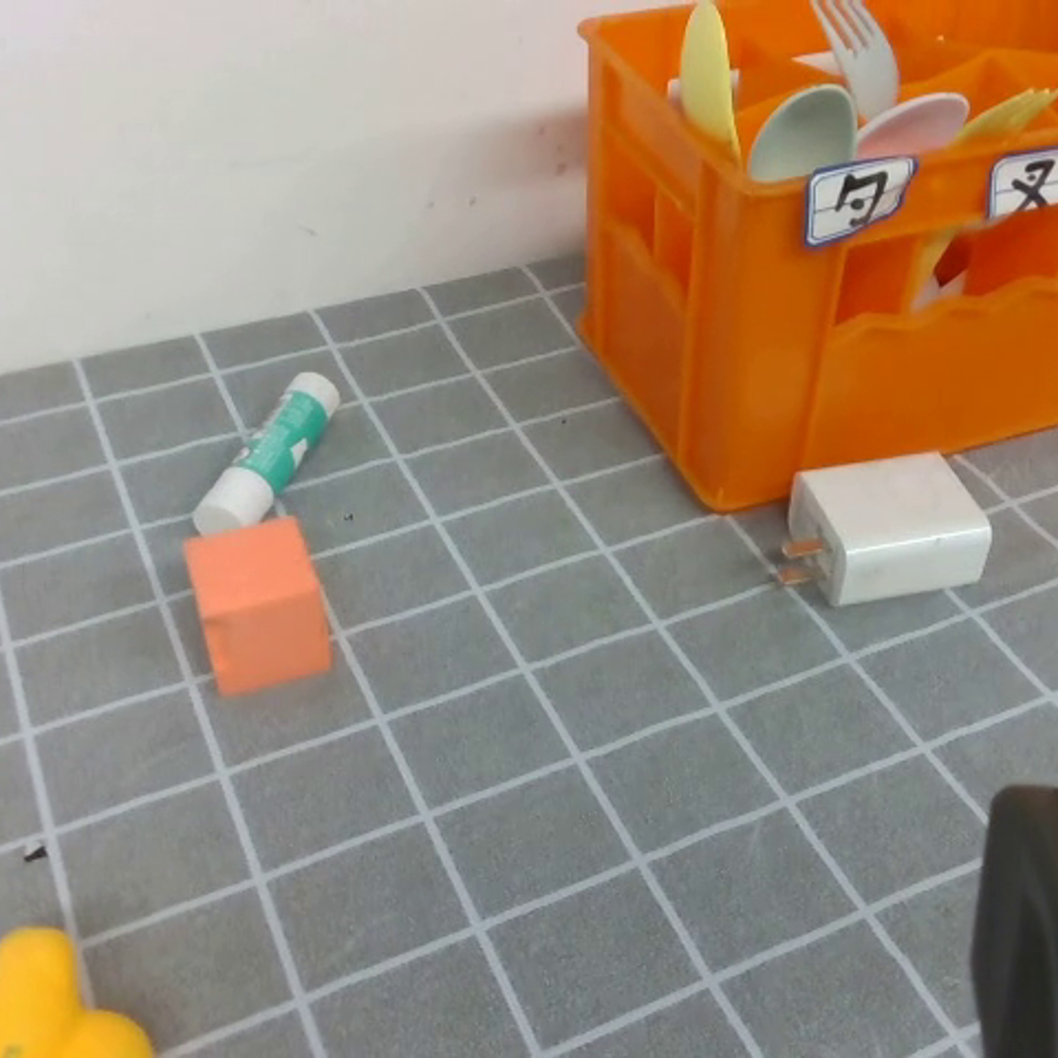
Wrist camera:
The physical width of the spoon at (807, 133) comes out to 32 millimetres.
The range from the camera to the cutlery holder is 445 millimetres.
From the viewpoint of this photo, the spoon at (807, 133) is 403 millimetres away.
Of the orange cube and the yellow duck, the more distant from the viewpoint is the orange cube.
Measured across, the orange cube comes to 36 millimetres.
